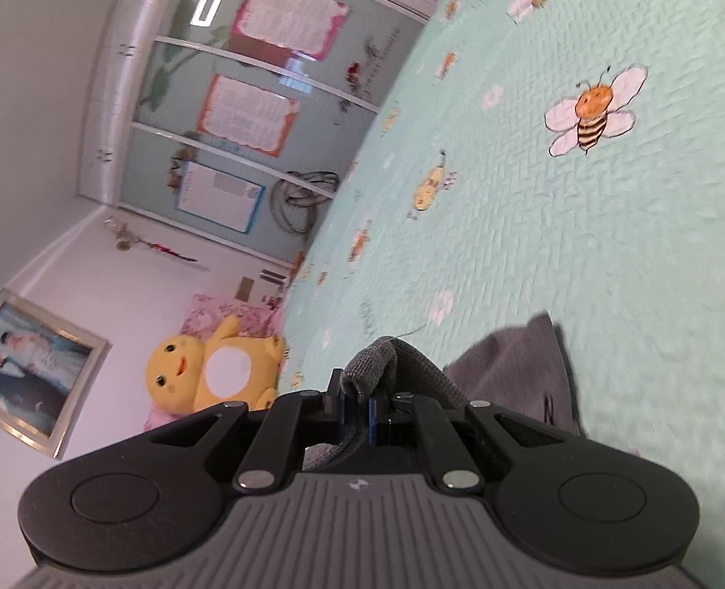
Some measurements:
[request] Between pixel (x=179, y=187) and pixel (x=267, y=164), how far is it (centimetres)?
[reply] 68.9
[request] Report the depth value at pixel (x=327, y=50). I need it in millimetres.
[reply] 1673
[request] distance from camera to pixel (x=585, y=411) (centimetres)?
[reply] 20.7
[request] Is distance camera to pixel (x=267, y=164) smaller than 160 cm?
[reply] no
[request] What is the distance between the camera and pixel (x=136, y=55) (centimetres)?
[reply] 148.6
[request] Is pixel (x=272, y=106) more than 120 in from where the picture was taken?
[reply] no
